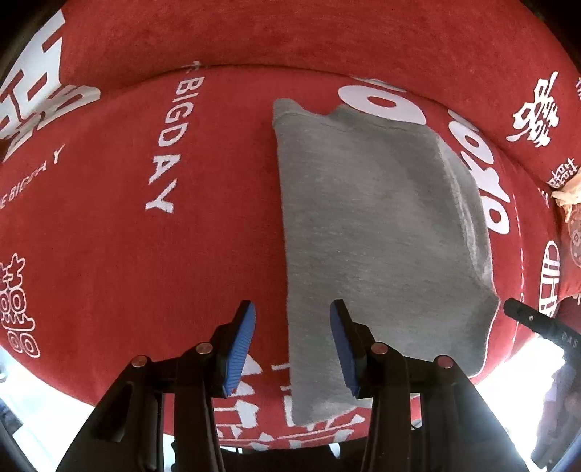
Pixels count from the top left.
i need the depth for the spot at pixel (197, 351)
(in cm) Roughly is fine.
8
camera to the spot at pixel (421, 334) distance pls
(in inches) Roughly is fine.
6
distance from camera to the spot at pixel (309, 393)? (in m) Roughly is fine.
0.14
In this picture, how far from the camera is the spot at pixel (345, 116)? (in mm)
183
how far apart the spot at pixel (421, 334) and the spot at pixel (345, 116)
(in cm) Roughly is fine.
20
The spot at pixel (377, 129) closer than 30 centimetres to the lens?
Yes.
